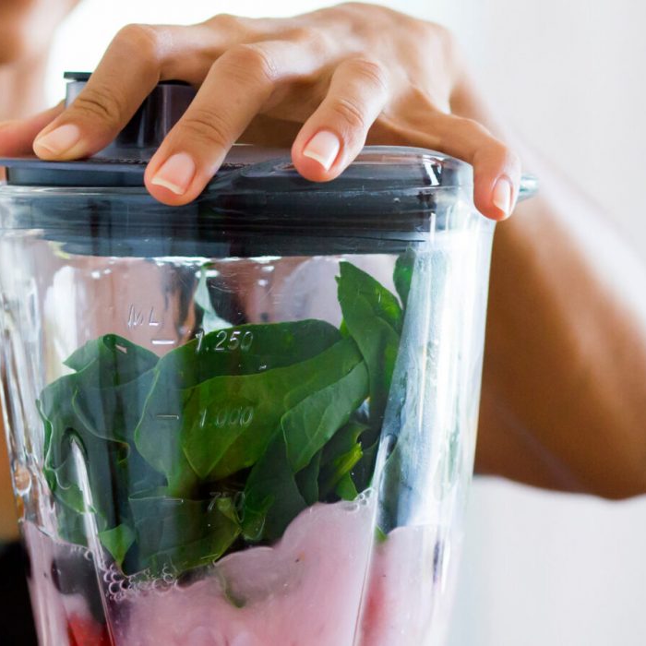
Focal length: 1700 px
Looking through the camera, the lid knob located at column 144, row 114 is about 51.8 centimetres away.
